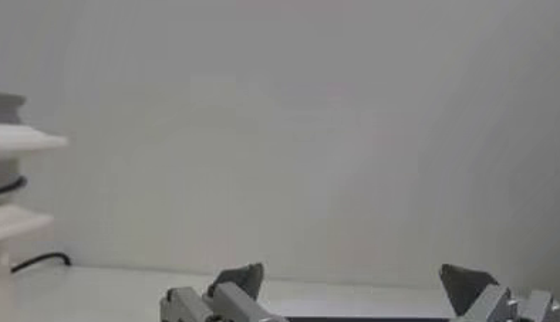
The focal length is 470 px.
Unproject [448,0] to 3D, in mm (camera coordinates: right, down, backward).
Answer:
(220, -210, -586)

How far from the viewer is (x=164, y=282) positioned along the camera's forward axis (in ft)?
2.025

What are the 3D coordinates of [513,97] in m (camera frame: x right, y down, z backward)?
(0.315, -0.086, -0.595)

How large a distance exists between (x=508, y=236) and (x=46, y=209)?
0.636m

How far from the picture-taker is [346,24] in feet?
1.976

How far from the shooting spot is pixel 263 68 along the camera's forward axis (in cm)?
61.9

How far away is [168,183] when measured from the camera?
0.648 meters

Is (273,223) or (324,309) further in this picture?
(273,223)

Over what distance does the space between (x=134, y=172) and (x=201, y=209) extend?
0.102 metres

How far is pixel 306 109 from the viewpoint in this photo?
0.621 meters

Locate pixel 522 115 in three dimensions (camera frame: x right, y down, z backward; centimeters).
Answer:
(32.9, -6.2, -59.8)

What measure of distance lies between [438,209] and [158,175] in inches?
15.12

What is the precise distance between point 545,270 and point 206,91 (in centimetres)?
53.3

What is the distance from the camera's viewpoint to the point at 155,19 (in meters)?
0.625

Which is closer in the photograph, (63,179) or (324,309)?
(324,309)

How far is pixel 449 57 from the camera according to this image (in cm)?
59.6

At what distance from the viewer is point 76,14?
63.6 centimetres

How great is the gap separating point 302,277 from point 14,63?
1.565 ft

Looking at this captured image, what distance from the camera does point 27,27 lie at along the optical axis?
64.7cm

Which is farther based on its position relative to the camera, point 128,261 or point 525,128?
point 128,261

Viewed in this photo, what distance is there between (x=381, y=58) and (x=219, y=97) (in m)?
0.220
